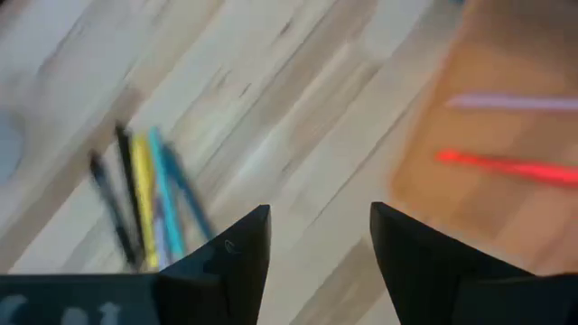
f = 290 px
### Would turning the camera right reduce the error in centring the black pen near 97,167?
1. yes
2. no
2.

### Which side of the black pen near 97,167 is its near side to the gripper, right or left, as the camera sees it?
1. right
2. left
1.

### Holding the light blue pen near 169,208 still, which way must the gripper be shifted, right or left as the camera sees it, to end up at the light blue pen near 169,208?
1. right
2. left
2.

